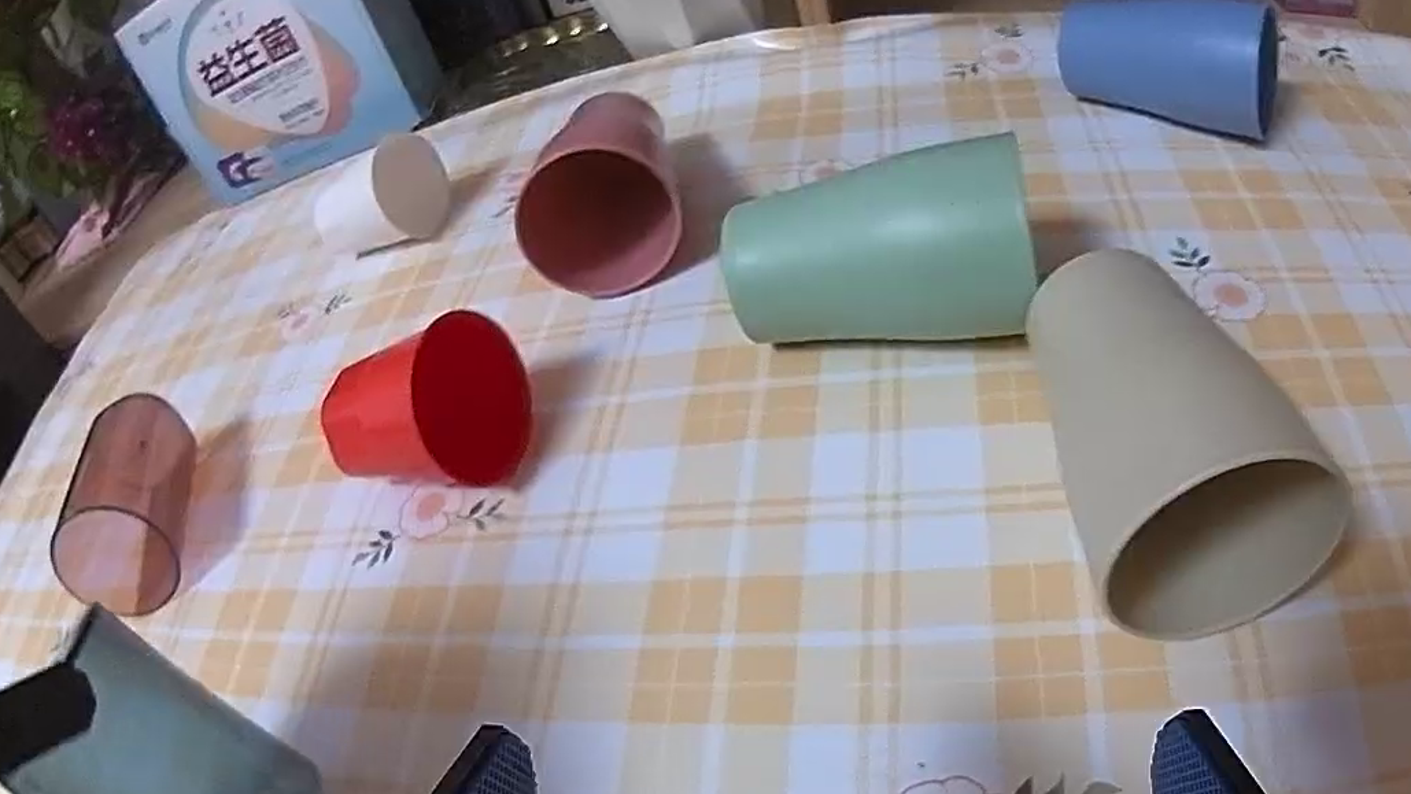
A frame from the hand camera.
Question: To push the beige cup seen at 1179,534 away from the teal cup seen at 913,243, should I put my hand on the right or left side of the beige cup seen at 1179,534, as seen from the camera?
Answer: Left.

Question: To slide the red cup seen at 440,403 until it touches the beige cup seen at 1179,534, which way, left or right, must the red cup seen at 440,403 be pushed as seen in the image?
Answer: Right.

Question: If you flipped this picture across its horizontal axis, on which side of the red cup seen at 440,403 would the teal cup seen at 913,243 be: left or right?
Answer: Right.

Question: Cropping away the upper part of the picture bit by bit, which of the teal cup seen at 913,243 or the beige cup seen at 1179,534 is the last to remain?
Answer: The beige cup.

